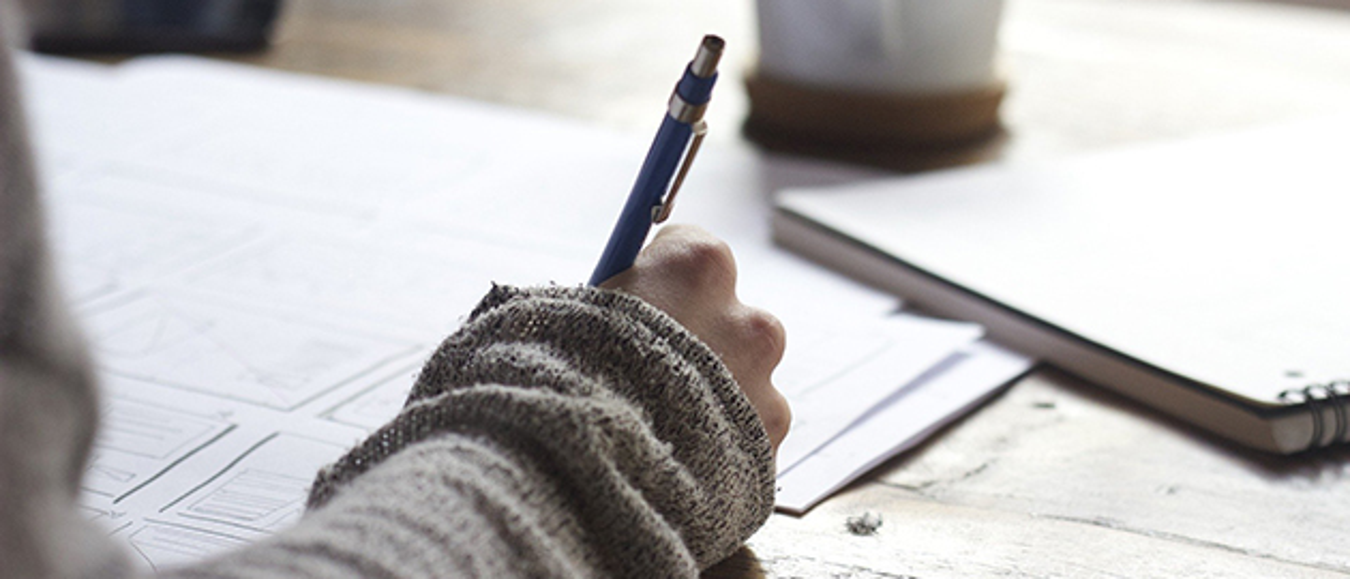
If you measured straight from the spot at (290,410) to the blue pen @ (665,161) with a ruler, what would you get? Measure in centimeters. Just the number. Answer: 18.0
When you look at this picture and think about how far things are from the camera, which would you say is nearer, the spot at (714,258) or the spot at (798,249)? Answer: spot at (714,258)
The spot at (423,260) from the spot at (714,258), distance? Measure in centimeters. Just the number. Answer: 25.9
Tell me the distance between the camera and the blue pen @ (665,161). Measure in centimeters. Just the number. Answer: 66.4
The spot at (423,260) — depth? Measure in centimeters. Just the number. Answer: 90.1
Find the distance between the spot at (290,410) and the camera. Measure in centimeters. Just the number. Answer: 73.5
